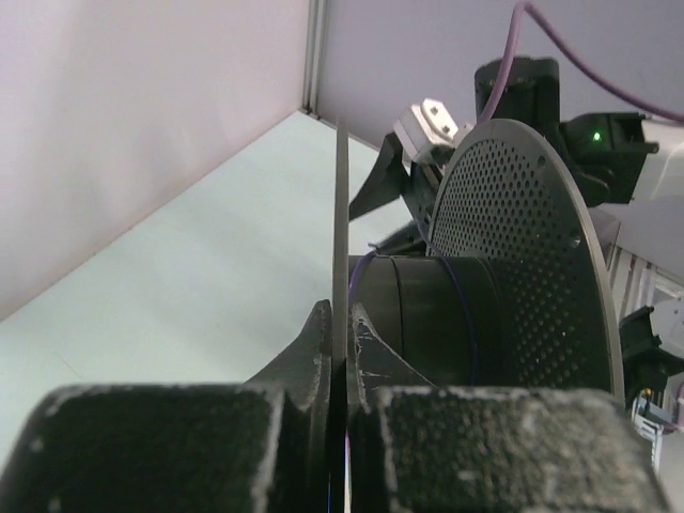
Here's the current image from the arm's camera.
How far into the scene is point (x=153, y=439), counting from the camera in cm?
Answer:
In camera coordinates, point (x=153, y=439) has a depth of 3.2 centimeters.
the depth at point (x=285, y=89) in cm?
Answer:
The distance between the lens and point (x=285, y=89) is 91.3 centimeters.
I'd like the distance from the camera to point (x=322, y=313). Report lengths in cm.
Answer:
From the viewpoint of this photo, point (x=322, y=313) is 12.9 centimeters away.
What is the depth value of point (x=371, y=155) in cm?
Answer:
From the viewpoint of this photo, point (x=371, y=155) is 91.8 centimeters away.
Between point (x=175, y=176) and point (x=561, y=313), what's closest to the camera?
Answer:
Between point (x=561, y=313) and point (x=175, y=176), the nearer to the camera turns out to be point (x=561, y=313).
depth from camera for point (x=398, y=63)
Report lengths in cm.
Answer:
Point (x=398, y=63) has a depth from the camera of 84.8 centimeters.
